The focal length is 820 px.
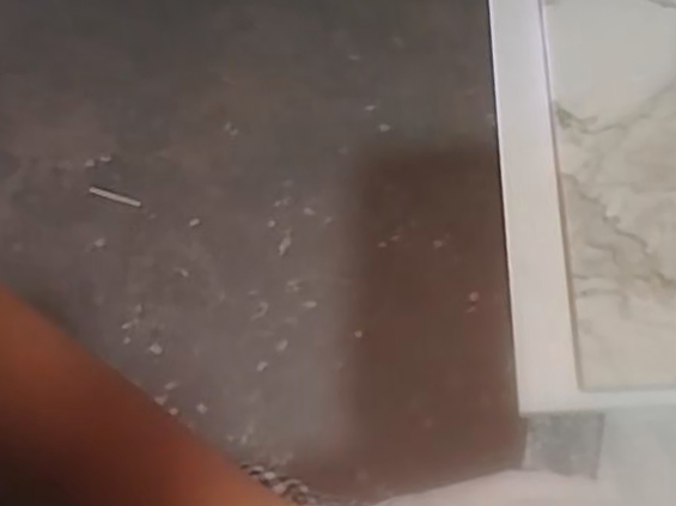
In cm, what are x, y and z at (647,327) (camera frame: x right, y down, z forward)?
(14.9, 3.7, 38.3)

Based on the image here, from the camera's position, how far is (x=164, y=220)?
1365 millimetres

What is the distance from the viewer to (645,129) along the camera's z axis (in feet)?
1.40

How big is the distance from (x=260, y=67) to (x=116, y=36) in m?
0.29

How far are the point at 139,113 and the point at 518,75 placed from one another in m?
1.16

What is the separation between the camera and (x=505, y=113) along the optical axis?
457mm

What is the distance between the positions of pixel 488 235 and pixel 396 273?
0.15 m

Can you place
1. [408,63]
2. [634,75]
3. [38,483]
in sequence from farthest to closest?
[408,63] → [634,75] → [38,483]

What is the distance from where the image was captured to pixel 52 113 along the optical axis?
144.8 centimetres

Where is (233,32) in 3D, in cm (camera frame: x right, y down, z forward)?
(-18.3, -39.9, 152.6)

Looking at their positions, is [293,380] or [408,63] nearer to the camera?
[293,380]

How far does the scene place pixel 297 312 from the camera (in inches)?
49.92

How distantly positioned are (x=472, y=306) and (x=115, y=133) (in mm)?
692

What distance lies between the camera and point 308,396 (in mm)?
1244

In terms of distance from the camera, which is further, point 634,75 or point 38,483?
point 634,75

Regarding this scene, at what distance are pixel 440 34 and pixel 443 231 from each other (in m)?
0.35

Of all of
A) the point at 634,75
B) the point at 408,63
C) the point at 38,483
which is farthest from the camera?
the point at 408,63

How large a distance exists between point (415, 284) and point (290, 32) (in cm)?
53.5

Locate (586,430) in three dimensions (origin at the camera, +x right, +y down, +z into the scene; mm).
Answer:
(121, 87, 394)

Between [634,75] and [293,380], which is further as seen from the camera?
[293,380]

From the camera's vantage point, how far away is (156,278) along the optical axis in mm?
1327

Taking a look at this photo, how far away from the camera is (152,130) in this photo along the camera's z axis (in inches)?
59.39

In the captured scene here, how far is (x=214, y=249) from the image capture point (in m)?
1.34
